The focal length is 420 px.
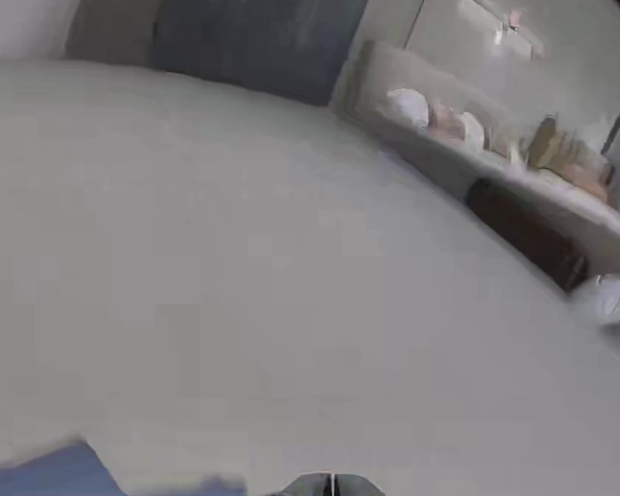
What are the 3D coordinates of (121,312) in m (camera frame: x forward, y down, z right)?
(0.272, 0.042, -0.133)

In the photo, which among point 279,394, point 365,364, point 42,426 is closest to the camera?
point 42,426

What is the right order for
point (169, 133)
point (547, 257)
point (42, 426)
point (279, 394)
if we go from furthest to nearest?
point (547, 257)
point (169, 133)
point (279, 394)
point (42, 426)

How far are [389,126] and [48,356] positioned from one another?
2.690 m

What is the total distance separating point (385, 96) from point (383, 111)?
0.780 ft

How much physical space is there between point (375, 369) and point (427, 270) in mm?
238

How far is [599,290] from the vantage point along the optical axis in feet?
5.214

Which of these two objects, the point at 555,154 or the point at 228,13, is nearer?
the point at 228,13

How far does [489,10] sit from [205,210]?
371.4 centimetres

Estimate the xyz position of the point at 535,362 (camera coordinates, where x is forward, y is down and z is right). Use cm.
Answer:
(42.0, 12.7, 26.0)

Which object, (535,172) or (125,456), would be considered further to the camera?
(535,172)

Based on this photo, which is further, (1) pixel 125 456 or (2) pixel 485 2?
(2) pixel 485 2

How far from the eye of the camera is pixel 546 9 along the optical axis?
3208 millimetres

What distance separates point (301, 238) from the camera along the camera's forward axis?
47.1 centimetres

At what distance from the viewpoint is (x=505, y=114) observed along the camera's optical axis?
3.539 meters

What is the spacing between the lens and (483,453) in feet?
0.883

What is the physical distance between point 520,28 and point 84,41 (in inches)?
139.73

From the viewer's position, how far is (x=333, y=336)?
33.5cm

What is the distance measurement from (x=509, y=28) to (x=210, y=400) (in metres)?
4.121

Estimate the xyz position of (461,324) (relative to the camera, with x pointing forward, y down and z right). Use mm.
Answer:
(429, 82, 165)

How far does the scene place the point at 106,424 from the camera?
194 mm

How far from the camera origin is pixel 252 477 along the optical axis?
0.642ft

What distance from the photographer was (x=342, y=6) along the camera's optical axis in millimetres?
2725
